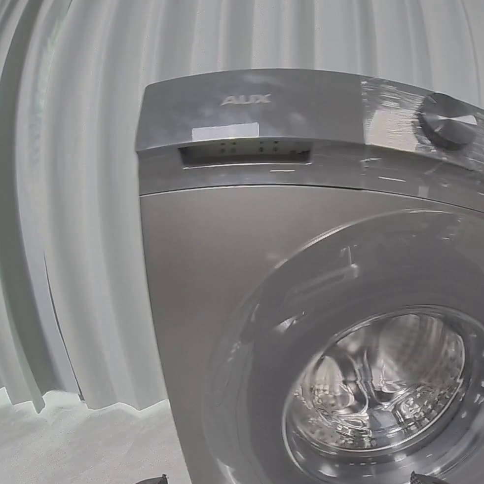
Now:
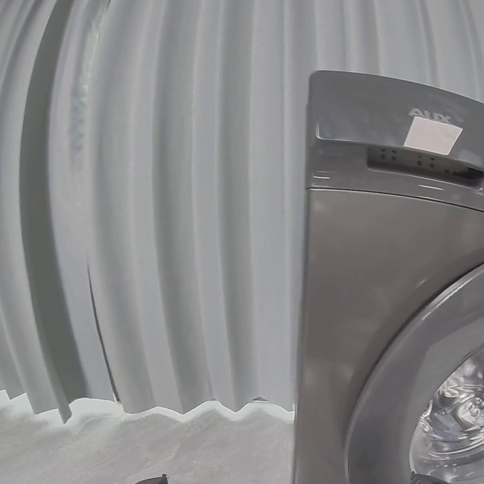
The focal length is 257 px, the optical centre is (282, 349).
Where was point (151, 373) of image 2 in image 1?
[108, 372]
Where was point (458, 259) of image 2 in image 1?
[292, 242]
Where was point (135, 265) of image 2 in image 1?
[88, 268]
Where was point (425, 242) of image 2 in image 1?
[250, 229]
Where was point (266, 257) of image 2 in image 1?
hidden
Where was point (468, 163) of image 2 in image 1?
[288, 136]
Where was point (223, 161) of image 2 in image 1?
hidden
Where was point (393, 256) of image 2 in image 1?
[219, 247]
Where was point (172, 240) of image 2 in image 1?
[121, 244]
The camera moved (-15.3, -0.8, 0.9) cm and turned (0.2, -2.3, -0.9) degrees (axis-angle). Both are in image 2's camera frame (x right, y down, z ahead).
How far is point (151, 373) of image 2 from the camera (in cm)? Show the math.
Match in image 1: (108, 372)
Lens distortion: too large to triangulate
Estimated depth ≈ 93.0 cm
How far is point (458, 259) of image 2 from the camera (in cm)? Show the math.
Match in image 1: (292, 242)
Lens distortion: too large to triangulate
Estimated depth ≈ 21.5 cm
